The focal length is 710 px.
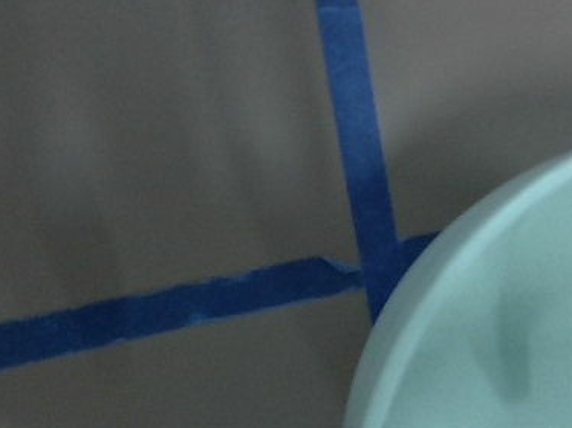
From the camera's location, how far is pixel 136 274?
158 mm

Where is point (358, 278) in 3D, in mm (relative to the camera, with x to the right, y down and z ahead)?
(17, 15, 166)

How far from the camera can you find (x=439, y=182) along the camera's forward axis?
16.9 centimetres

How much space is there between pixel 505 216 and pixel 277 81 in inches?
2.28

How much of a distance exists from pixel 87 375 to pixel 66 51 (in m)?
0.070

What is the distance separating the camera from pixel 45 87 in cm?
15.1

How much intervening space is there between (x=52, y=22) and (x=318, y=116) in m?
0.060

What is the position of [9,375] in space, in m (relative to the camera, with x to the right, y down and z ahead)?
(-0.059, 0.034, 0.154)

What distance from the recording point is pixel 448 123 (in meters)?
0.168

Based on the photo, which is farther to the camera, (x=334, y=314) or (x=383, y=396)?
(x=334, y=314)

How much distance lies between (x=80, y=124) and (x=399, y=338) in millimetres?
80

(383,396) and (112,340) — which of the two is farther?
(112,340)

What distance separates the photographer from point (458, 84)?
0.167 metres

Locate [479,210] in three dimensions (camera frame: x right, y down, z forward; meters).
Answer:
(0.044, -0.001, 0.160)

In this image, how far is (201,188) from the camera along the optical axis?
0.520 ft

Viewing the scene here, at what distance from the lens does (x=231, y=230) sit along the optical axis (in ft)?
0.527

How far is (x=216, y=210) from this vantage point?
16.0 centimetres

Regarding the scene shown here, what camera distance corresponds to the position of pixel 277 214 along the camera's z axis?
16.2 cm

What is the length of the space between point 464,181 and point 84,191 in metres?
0.088
